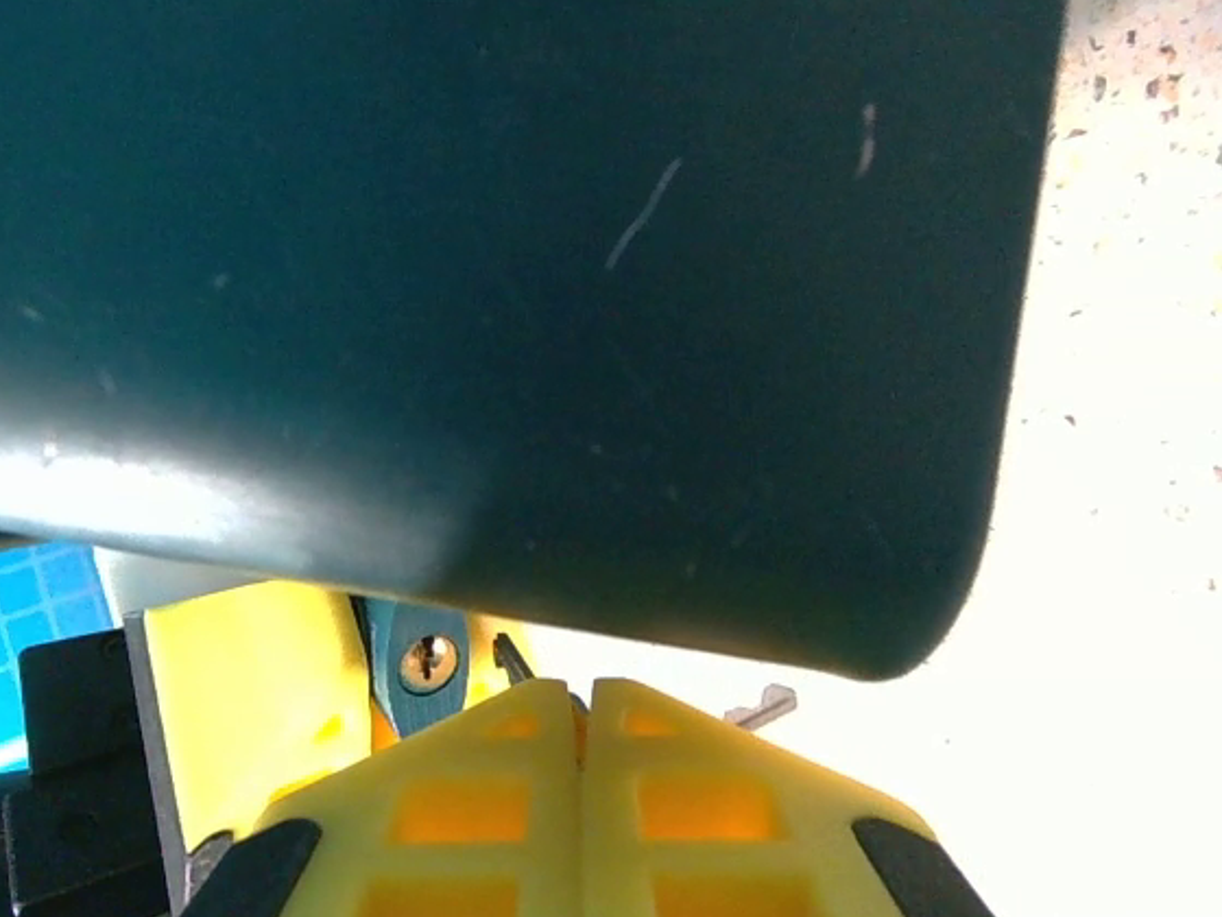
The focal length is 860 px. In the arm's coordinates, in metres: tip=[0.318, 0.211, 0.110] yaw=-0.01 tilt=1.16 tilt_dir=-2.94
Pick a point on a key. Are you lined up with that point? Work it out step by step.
Key: at (505, 656)
Where the gripper would land if it went straight down: (1207, 465)
Error right in the picture ≈ -0.033 m
Error up in the picture ≈ -0.029 m
Picture right, in the arm's axes = (cos(yaw), sin(yaw)) = (cos(-0.01), sin(-0.01)) = (1.000, -0.010)
Picture up, in the arm's axes = (-sin(yaw), cos(yaw)) = (0.010, 1.000)
Move = error right * picture right + error up * picture up = -0.033 * (1.000, -0.010) + (-0.029) * (0.010, 1.000) = (-0.033, -0.029) m
Target = tip + move = (0.318, 0.211) + (-0.033, -0.029) = (0.285, 0.182) m
Length of the move = sqrt((-0.033)^2 + (-0.029)^2) = 0.044 m
Lined up (within 0.02 m)? 0.044 >= 0.02, so no
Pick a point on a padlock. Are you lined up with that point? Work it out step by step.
Padlock: at (428, 667)
Where the gripper would land if it went straight down: (1207, 465)
Error right in the picture ≈ -0.023 m
Error up in the picture ≈ -0.011 m
Picture right, in the arm's axes = (cos(yaw), sin(yaw)) = (cos(-0.01), sin(-0.01)) = (1.000, -0.010)
Picture up, in the arm's axes = (-sin(yaw), cos(yaw)) = (0.010, 1.000)
Move = error right * picture right + error up * picture up = -0.023 * (1.000, -0.010) + (-0.011) * (0.010, 1.000) = (-0.023, -0.011) m
Target = tip + move = (0.318, 0.211) + (-0.023, -0.011) = (0.295, 0.200) m
Length of the move = sqrt((-0.023)^2 + (-0.011)^2) = 0.025 m
Lined up (within 0.02 m)? 0.025 >= 0.02, so no
